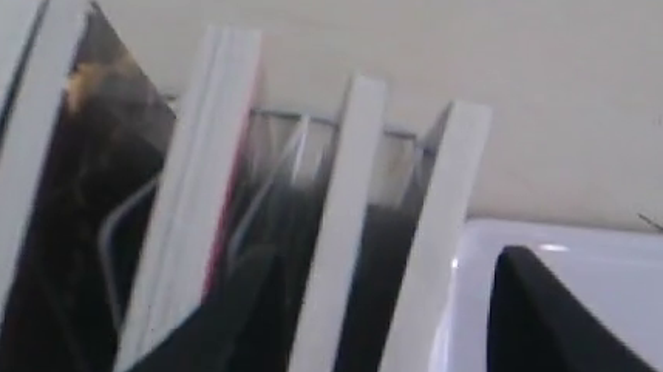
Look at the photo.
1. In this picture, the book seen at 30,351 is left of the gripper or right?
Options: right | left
left
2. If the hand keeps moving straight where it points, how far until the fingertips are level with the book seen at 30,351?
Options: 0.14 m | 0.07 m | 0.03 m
0.07 m
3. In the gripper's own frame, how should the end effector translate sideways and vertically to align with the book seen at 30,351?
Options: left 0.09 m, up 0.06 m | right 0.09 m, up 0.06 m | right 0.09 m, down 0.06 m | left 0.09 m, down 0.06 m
left 0.09 m, down 0.06 m
